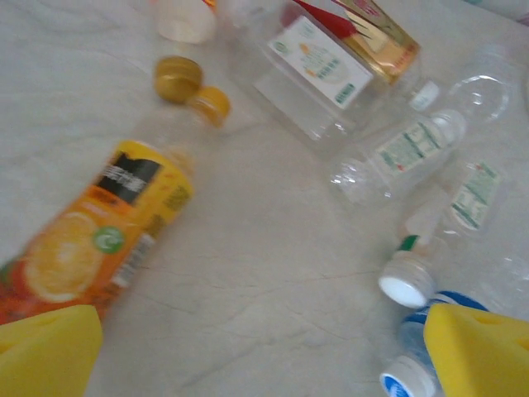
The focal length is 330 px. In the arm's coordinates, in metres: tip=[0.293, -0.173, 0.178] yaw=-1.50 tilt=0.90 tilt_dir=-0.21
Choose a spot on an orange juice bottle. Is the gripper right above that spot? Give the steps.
Orange juice bottle: at (99, 236)
Going straight down, the gripper lands at: (188, 330)
Error right in the picture ≈ -0.061 m
Error up in the picture ≈ 0.047 m
Picture right, in the arm's axes = (cos(yaw), sin(yaw)) = (cos(-1.50), sin(-1.50)) = (0.071, -0.997)
Picture up, in the arm's axes = (-sin(yaw), cos(yaw)) = (0.997, 0.071)
Move = error right × picture right + error up × picture up = -0.061 × (0.071, -0.997) + 0.047 × (0.997, 0.071) = (0.043, 0.064) m
Target = tip + move = (0.293, -0.173) + (0.043, 0.064) = (0.336, -0.109) m
Length of the move = √(0.043² + 0.064²) = 0.077 m
Lined up (within 0.02 m)? 0.077 ≥ 0.02, so no
